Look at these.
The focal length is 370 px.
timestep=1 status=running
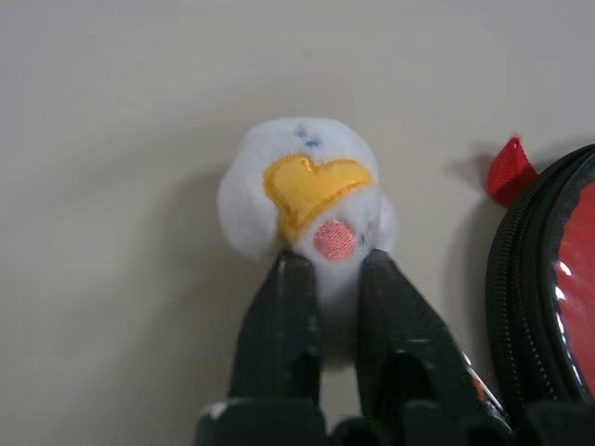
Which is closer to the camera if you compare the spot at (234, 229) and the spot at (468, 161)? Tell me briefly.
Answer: The spot at (234, 229) is closer.
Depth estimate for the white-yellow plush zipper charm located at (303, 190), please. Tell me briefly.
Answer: That's 3.4 inches.
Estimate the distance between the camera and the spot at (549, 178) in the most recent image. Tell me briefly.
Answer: Depth: 5.4 inches.
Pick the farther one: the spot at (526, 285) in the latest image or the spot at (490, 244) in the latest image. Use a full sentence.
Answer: The spot at (490, 244) in the latest image is the farther one.
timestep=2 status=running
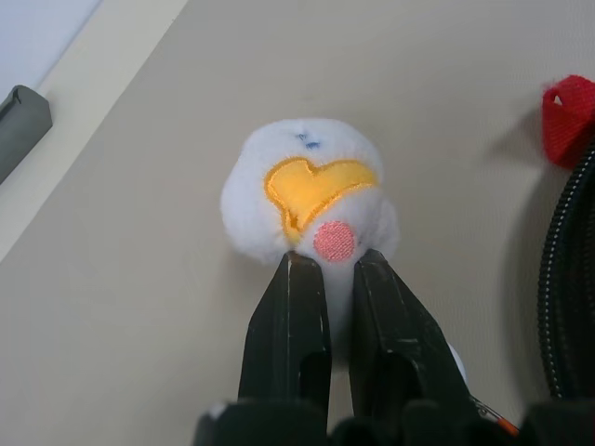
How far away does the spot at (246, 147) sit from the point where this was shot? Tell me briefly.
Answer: That's 4.2 inches.
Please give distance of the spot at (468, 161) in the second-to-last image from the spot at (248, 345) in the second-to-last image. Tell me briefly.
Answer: Around 5.1 inches, point to point.
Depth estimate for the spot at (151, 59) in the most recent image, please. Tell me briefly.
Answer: Estimated at 11.2 inches.
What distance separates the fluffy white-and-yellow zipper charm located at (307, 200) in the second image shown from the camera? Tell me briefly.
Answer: Somewhere near 3.6 inches.
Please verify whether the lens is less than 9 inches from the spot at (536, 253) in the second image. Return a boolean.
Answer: True
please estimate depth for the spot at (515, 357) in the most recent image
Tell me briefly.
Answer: I'd estimate 3.9 inches.
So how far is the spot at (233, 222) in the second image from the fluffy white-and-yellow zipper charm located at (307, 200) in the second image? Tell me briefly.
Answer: Roughly 1.0 inches in a straight line.
